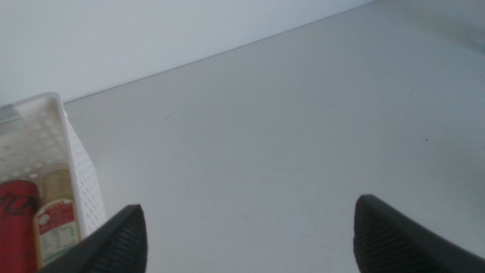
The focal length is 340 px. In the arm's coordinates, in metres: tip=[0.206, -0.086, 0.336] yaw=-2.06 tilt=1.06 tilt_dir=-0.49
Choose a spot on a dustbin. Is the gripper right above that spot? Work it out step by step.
Dustbin: at (75, 171)
Going straight down, the gripper lands: below the picture
Error right in the picture ≈ -0.183 m
Error up in the picture ≈ 0.154 m
Picture right, in the arm's axes = (cos(yaw), sin(yaw)) = (cos(-2.06), sin(-2.06)) = (-0.470, -0.883)
Picture up, in the arm's axes = (-sin(yaw), cos(yaw)) = (0.883, -0.470)
Move = error right × picture right + error up × picture up = -0.183 × (-0.470, -0.883) + 0.154 × (0.883, -0.470) = (0.222, 0.089) m
New position = tip + move = (0.206, -0.086) + (0.222, 0.089) = (0.428, 0.003) m
Distance to move = √(0.222² + 0.089²) = 0.239 m
Lined up (within 0.02 m)? 0.239 ≥ 0.02, so no
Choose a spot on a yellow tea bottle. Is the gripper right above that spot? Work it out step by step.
Yellow tea bottle: at (57, 220)
Going straight down, the gripper lands: below the picture
Error right in the picture ≈ -0.236 m
Error up in the picture ≈ 0.142 m
Picture right, in the arm's axes = (cos(yaw), sin(yaw)) = (cos(-2.06), sin(-2.06)) = (-0.470, -0.883)
Picture up, in the arm's axes = (-sin(yaw), cos(yaw)) = (0.883, -0.470)
Move = error right × picture right + error up × picture up = -0.236 × (-0.470, -0.883) + 0.142 × (0.883, -0.470) = (0.236, 0.142) m
New position = tip + move = (0.206, -0.086) + (0.236, 0.142) = (0.442, 0.056) m
Distance to move = √(0.236² + 0.142²) = 0.275 m
Lined up (within 0.02 m)? 0.275 ≥ 0.02, so no
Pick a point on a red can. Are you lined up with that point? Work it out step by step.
Red can: at (16, 227)
Going straight down, the gripper lands: below the picture
Error right in the picture ≈ -0.278 m
Error up in the picture ≈ 0.130 m
Picture right, in the arm's axes = (cos(yaw), sin(yaw)) = (cos(-2.06), sin(-2.06)) = (-0.470, -0.883)
Picture up, in the arm's axes = (-sin(yaw), cos(yaw)) = (0.883, -0.470)
Move = error right × picture right + error up × picture up = -0.278 × (-0.470, -0.883) + 0.130 × (0.883, -0.470) = (0.245, 0.184) m
New position = tip + move = (0.206, -0.086) + (0.245, 0.184) = (0.451, 0.098) m
Distance to move = √(0.245² + 0.184²) = 0.306 m
Lined up (within 0.02 m)? 0.306 ≥ 0.02, so no
